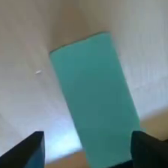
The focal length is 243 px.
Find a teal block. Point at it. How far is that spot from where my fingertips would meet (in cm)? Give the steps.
Where the fingertips would meet: at (84, 149), depth ≈ 10.9 cm
Teal block: at (96, 125), depth ≈ 11.1 cm
Forward = object depth − fingertip depth = 11.1 − 10.9 = 0.2 cm
Right of the fingertips ≈ 0.5 cm
Down from the fingertips ≈ -1.1 cm
Straight-line distance = √(forward² + right² + down²) = √(0.2² + 0.5² + (-1.1)²) = 1.2 cm
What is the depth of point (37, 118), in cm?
13.8
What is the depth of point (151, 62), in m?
0.13
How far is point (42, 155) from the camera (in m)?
0.10
